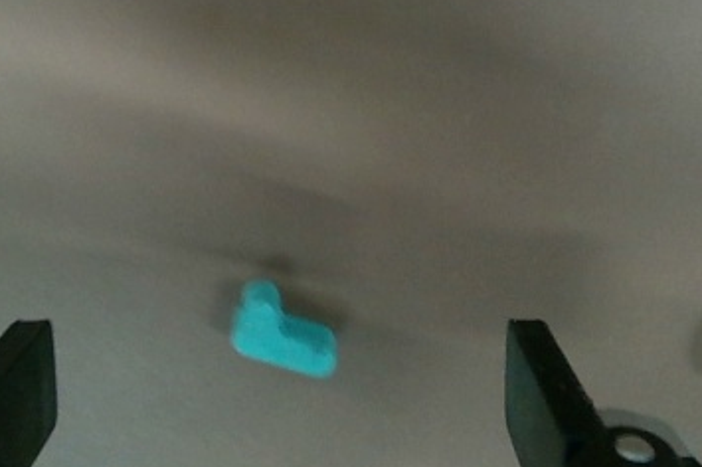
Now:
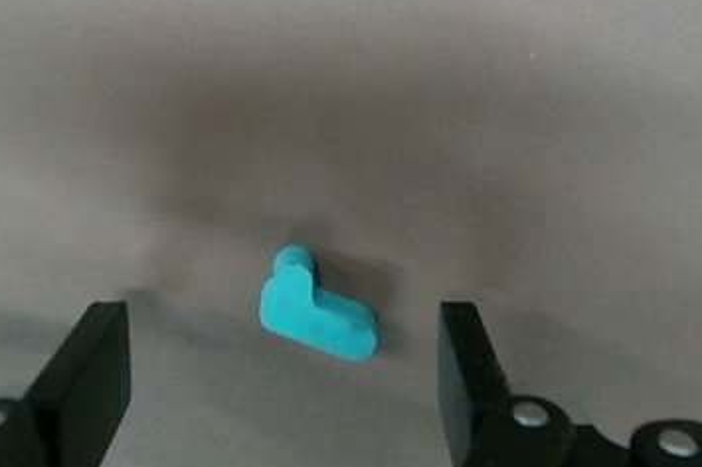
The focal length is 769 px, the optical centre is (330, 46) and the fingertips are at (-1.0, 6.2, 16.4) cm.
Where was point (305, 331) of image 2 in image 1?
[271, 352]
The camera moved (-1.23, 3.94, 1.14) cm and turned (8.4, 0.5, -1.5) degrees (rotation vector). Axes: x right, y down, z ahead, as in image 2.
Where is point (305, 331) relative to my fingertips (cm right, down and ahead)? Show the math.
In image 1: (271, 352)
Lens distortion: small
Corrected for the turn = (271, 352) rotated by (-8.4, -0.5, 1.5) degrees = (249, 490)
Shift in y = 490 - 331 = 159 px
Pixels from centre = 490 - 46 = 444 px
Depth = (focal length * move down - pixels from centre * move ahead) / shift = (769 * 3.94 - 444 * 1.14) / 159 = (3029.86 - 506.16) / 159 = 2523.7 / 159 = 15.9 cm
Right of the camera = (x - centre x) * depth / focal length = (305 - 330) * 15.9 / 769 = -0.5 cm
Down from the camera = (y - centre y) * depth / focal length = (331 - 46) * 15.9 / 769 = 5.9 cm
From the fingertips = (right, down, depth) - fingertips = (-0.5, 5.9, 15.9) - (-1.0, 6.2, 16.4) = (0.5, -0.3, -0.5) cm
Would the fingertips close on that exact spot? yes
